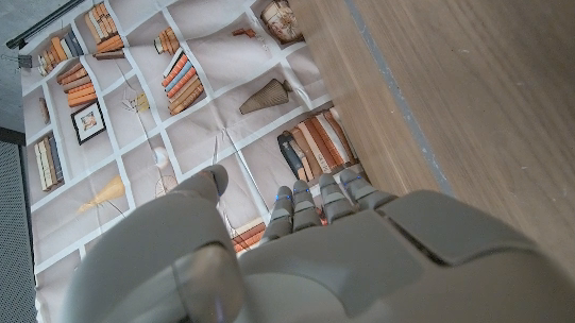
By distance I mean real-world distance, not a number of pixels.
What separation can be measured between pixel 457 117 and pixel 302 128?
1.181 ft

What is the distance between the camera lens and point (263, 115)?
57.3 cm

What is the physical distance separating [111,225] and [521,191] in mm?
728

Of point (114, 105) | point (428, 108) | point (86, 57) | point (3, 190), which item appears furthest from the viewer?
point (3, 190)

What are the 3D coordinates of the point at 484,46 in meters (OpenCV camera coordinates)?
(0.126, -0.068, 0.164)

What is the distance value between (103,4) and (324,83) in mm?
791

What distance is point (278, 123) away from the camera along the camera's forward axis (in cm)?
56.1

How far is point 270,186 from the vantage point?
20.63 inches

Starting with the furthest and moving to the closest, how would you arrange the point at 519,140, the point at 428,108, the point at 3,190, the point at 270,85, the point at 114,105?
the point at 3,190, the point at 114,105, the point at 270,85, the point at 428,108, the point at 519,140

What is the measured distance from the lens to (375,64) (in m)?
0.31

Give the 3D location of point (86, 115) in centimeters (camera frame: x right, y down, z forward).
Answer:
(-59.1, -12.5, 65.7)

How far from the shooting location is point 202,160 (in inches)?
22.21

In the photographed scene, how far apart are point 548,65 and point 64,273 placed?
862 mm

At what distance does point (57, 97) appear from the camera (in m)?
0.69

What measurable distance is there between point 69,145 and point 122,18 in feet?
1.32

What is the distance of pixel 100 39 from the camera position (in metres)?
0.73

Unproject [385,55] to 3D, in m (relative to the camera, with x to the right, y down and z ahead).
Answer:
(0.110, -0.110, 0.280)

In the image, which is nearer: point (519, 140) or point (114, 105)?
point (519, 140)

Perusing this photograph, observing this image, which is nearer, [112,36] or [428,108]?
[428,108]

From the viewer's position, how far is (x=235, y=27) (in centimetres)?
65.3

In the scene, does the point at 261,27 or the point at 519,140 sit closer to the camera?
the point at 519,140

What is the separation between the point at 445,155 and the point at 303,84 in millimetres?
399

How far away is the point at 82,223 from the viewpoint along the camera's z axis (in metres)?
0.57
